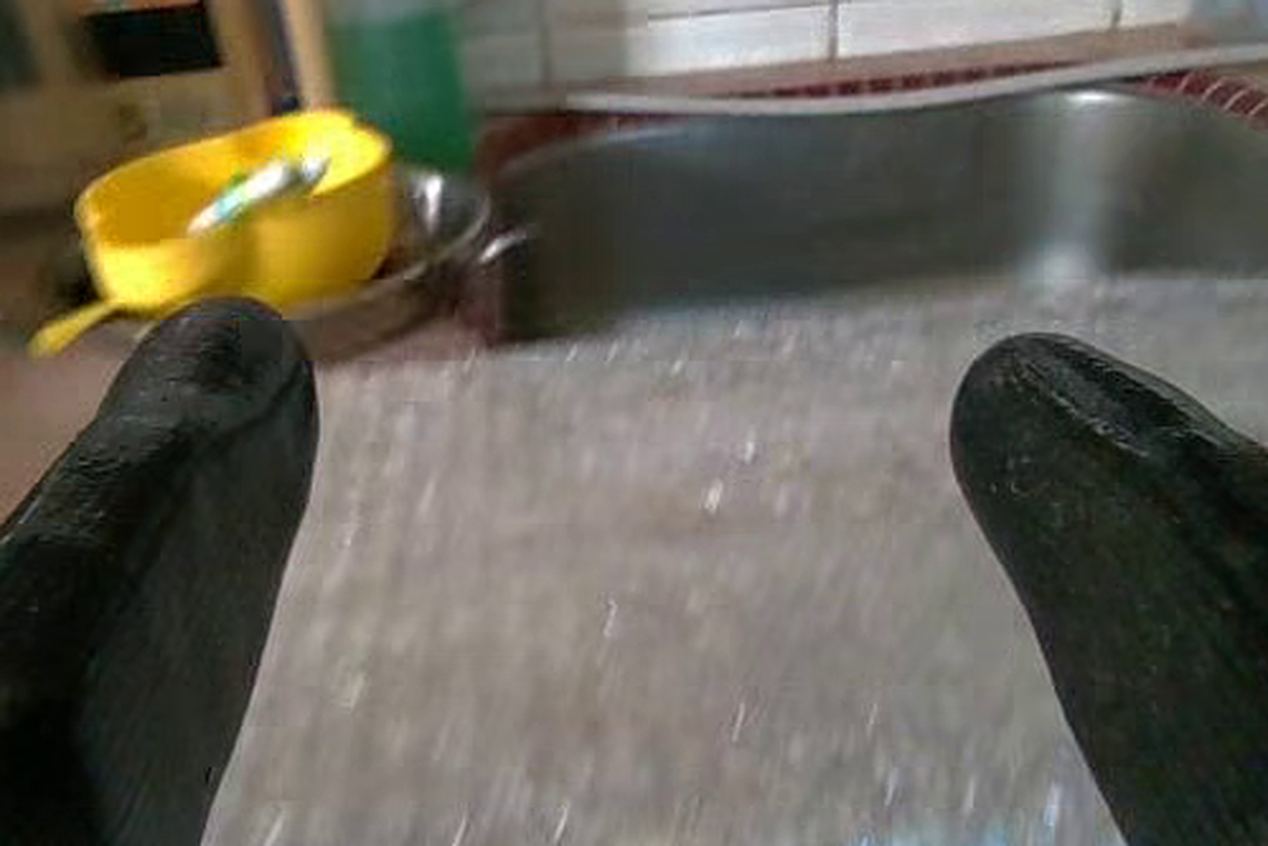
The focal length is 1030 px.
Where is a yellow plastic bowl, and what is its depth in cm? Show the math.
Pixel: (298, 250)
Edge pixels: (93, 267), (391, 182)
Size in the image = sqrt((391 - 93)^2 + (267 - 182)^2) = 310 px
Actual size: about 10.0 cm
Depth = focal length * actual size / size in the image = 1030 * 10.0 / 310 = 33.2 cm
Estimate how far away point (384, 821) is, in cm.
17.5
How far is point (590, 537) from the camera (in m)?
0.231
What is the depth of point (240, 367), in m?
0.088
